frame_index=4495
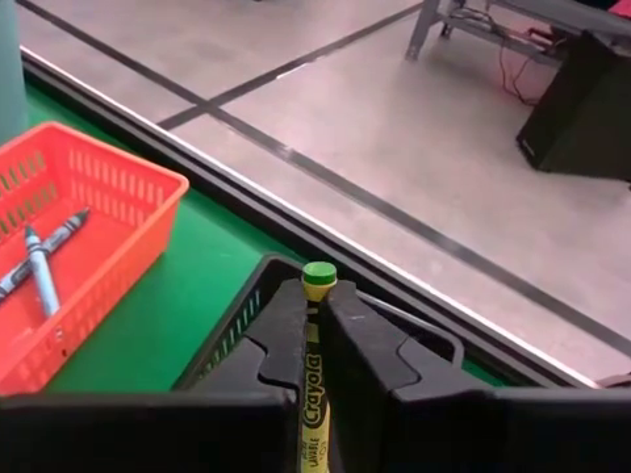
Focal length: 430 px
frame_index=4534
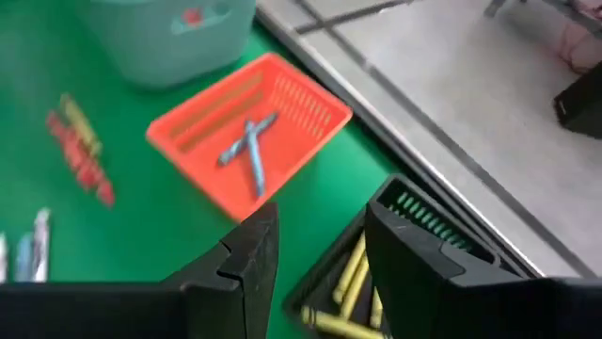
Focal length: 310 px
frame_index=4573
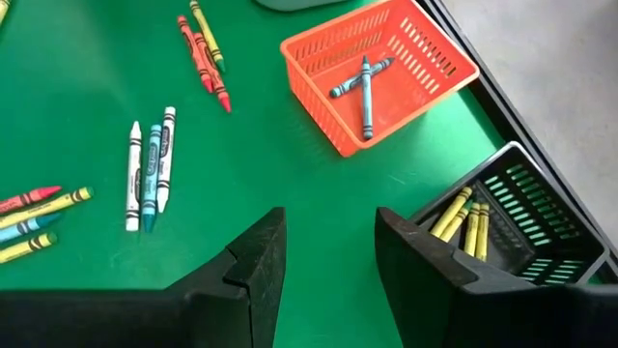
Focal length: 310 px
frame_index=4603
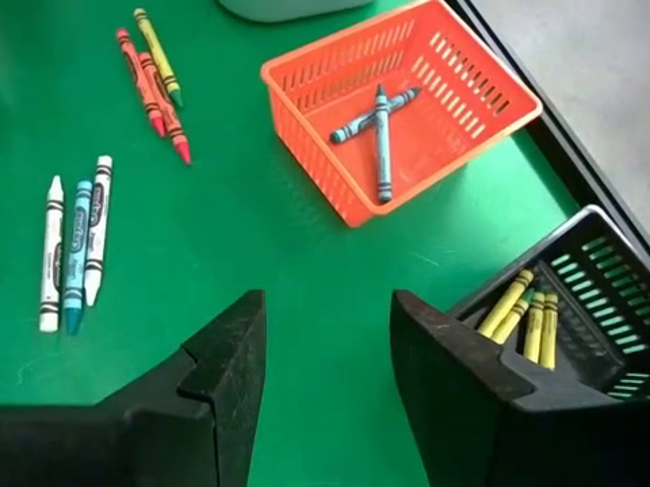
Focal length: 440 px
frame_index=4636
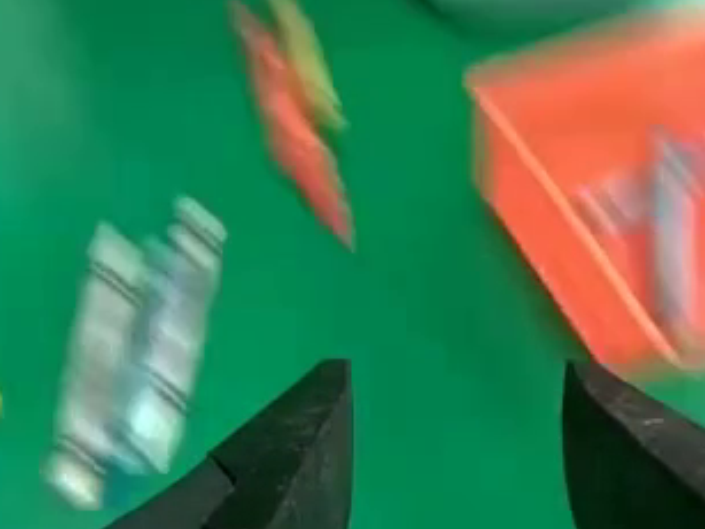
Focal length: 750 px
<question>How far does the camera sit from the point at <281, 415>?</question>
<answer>9 centimeters.</answer>
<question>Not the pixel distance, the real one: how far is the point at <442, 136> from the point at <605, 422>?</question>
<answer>24 centimeters.</answer>
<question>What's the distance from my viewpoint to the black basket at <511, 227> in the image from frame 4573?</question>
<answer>29 centimeters.</answer>
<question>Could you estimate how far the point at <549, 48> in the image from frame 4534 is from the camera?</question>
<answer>229 centimeters.</answer>
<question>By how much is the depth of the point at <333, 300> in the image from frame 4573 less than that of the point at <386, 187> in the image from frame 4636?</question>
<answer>5 centimeters.</answer>
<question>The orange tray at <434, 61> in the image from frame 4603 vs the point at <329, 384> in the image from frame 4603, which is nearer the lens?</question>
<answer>The point at <329, 384> in the image from frame 4603.</answer>
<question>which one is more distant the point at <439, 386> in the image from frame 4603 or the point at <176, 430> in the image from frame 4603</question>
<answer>The point at <439, 386> in the image from frame 4603.</answer>
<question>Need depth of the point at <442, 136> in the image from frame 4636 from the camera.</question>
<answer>32 centimeters.</answer>
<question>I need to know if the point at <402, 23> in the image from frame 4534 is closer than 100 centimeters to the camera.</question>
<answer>No.</answer>
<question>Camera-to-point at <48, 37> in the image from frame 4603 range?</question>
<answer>29 centimeters.</answer>
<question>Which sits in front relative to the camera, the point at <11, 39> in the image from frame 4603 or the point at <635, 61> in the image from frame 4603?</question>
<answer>The point at <11, 39> in the image from frame 4603.</answer>
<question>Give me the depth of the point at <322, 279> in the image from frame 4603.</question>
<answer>27 centimeters.</answer>
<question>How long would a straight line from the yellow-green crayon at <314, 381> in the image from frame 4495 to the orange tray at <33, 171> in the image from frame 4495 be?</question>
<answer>26 centimeters.</answer>
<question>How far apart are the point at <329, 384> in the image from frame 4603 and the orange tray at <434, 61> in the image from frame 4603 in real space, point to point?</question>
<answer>24 centimeters.</answer>
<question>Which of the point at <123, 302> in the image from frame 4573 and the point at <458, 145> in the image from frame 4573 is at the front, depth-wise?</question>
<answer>The point at <123, 302> in the image from frame 4573.</answer>
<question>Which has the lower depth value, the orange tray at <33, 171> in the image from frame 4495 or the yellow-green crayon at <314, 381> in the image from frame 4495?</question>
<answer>The yellow-green crayon.</answer>
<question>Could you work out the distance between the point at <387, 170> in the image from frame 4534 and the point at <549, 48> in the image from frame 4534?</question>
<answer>280 centimeters.</answer>
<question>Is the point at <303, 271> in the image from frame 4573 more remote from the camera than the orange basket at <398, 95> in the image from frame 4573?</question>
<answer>No.</answer>
